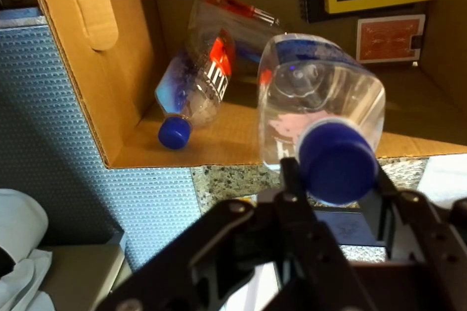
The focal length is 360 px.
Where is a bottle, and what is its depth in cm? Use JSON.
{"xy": [321, 93], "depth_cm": 18.5}
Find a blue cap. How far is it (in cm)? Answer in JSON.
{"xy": [174, 133], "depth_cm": 36.5}
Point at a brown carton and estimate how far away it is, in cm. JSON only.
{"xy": [116, 75], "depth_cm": 39.5}
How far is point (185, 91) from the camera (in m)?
0.38
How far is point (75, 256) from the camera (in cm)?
189.0
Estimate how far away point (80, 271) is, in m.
1.81
